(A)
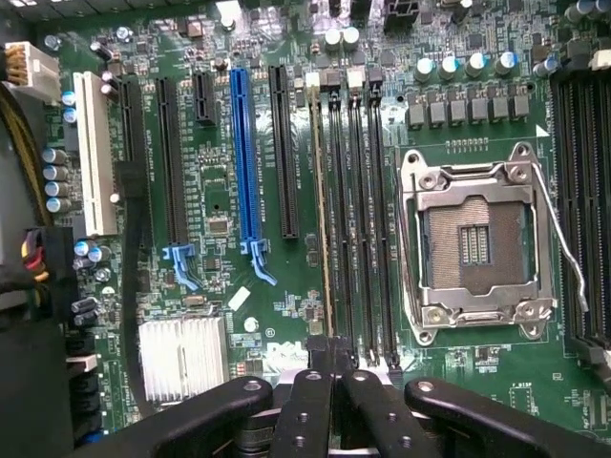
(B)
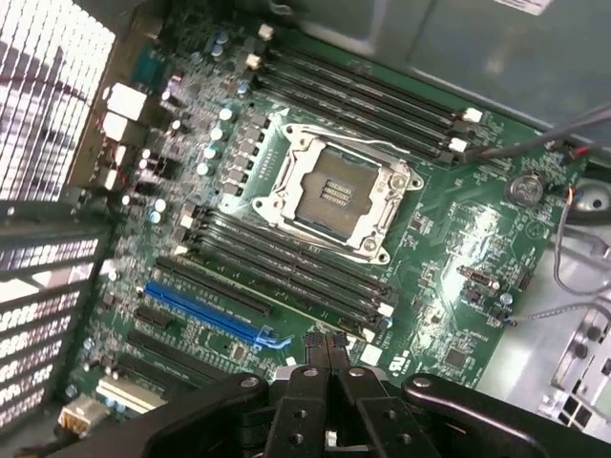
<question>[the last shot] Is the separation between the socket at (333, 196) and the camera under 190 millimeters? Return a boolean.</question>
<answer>False</answer>
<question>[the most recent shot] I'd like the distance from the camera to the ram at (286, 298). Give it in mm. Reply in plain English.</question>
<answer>In camera coordinates, the ram at (286, 298) has a depth of 268 millimeters.</answer>
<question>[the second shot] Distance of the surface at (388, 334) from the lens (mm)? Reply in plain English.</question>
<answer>The scene depth at the surface at (388, 334) is 265 millimeters.</answer>
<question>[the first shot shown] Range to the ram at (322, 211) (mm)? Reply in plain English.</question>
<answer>Seen from the camera, the ram at (322, 211) lies at a depth of 200 millimeters.</answer>
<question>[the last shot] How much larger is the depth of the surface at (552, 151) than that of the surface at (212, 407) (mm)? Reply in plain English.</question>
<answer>The offset in depth of the surface at (552, 151) relative to the surface at (212, 407) is 158 millimeters.</answer>
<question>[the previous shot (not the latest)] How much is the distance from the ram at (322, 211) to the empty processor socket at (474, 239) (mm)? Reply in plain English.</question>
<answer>The direct distance between the ram at (322, 211) and the empty processor socket at (474, 239) works out to 81 millimeters.</answer>
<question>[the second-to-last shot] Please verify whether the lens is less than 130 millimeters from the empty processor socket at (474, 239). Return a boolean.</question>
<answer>False</answer>
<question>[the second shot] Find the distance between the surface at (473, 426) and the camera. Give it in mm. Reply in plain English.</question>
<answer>By my estimate, the surface at (473, 426) is 87 millimeters from the camera.</answer>
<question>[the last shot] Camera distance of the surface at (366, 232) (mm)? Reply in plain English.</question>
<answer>By my estimate, the surface at (366, 232) is 257 millimeters from the camera.</answer>
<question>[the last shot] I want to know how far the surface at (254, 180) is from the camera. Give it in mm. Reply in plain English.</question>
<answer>In camera coordinates, the surface at (254, 180) has a depth of 268 millimeters.</answer>
